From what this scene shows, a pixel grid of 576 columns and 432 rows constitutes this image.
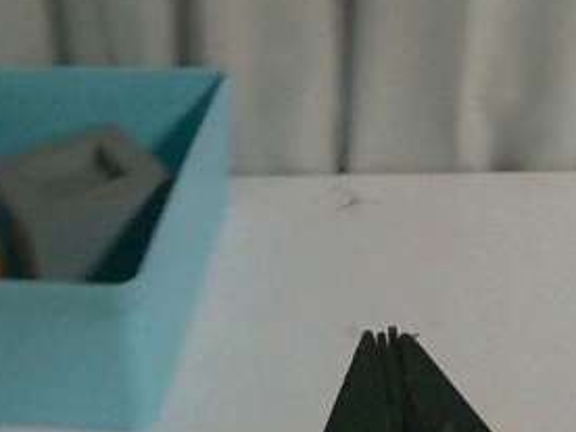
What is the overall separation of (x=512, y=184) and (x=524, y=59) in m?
0.092

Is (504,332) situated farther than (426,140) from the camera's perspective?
No

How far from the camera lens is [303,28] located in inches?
21.97

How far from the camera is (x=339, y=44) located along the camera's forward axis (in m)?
0.568

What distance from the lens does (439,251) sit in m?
0.545

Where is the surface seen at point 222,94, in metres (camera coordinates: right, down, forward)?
(-0.042, -0.078, 0.532)

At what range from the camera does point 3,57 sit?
570mm

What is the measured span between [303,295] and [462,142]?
0.586 ft

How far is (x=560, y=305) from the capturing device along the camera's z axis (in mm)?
503

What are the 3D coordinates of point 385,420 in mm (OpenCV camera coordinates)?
(9, 20, 82)

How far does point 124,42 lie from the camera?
0.560 m

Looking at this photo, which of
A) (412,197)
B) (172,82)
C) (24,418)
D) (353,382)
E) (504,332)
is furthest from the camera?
(412,197)

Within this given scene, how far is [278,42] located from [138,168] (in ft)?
0.485

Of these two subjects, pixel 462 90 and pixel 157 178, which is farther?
pixel 462 90

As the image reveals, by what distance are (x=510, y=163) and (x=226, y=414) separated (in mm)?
305

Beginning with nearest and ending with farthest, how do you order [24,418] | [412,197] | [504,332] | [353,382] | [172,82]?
[353,382], [24,418], [504,332], [172,82], [412,197]

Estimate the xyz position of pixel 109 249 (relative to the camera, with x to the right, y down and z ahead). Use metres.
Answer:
(-0.100, 0.018, 0.468)

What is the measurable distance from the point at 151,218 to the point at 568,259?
267 mm

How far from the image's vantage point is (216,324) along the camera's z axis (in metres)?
0.496

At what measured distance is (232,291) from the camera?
52.0 centimetres

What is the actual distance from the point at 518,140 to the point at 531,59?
6.6 cm

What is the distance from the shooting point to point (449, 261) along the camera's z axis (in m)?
0.537
